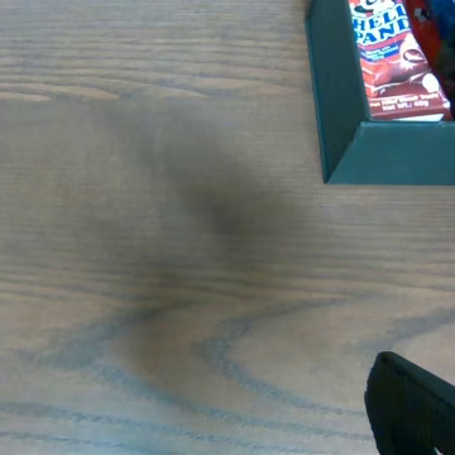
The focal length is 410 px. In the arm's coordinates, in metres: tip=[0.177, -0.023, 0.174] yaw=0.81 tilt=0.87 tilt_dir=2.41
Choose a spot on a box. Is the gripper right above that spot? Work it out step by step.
Box: pixel (387, 152)
Spot straight below the gripper: (183, 395)
Offset right in the picture ~ 0.138 m
Offset up in the picture ~ 0.151 m
Picture right, in the arm's axes = (cos(yaw), sin(yaw)) = (cos(0.81), sin(0.81)) = (0.689, 0.724)
Picture up, in the arm's axes = (-sin(yaw), cos(yaw)) = (-0.724, 0.689)
Move = offset right * picture right + offset up * picture up = 0.138 * (0.689, 0.724) + 0.151 * (-0.724, 0.689) = (-0.014, 0.204) m
New position = tip + move = (0.177, -0.023) + (-0.014, 0.204) = (0.163, 0.181) m
Distance to move = sqrt((-0.014)**2 + 0.204**2) = 0.204 m
Lined up (within 0.02 m)? 0.204 >= 0.02, so no
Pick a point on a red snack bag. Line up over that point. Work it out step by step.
Red snack bag: pixel (403, 90)
Spot straight below the gripper: (183, 395)
Offset right in the picture ~ 0.155 m
Offset up in the picture ~ 0.196 m
Picture right, in the arm's axes = (cos(yaw), sin(yaw)) = (cos(0.81), sin(0.81)) = (0.689, 0.724)
Picture up, in the arm's axes = (-sin(yaw), cos(yaw)) = (-0.724, 0.689)
Move = offset right * picture right + offset up * picture up = 0.155 * (0.689, 0.724) + 0.196 * (-0.724, 0.689) = (-0.035, 0.247) m
New position = tip + move = (0.177, -0.023) + (-0.035, 0.247) = (0.142, 0.224) m
Distance to move = sqrt((-0.035)**2 + 0.247**2) = 0.249 m
Lined up to begin with (within 0.02 m)? 0.249 >= 0.02, so no
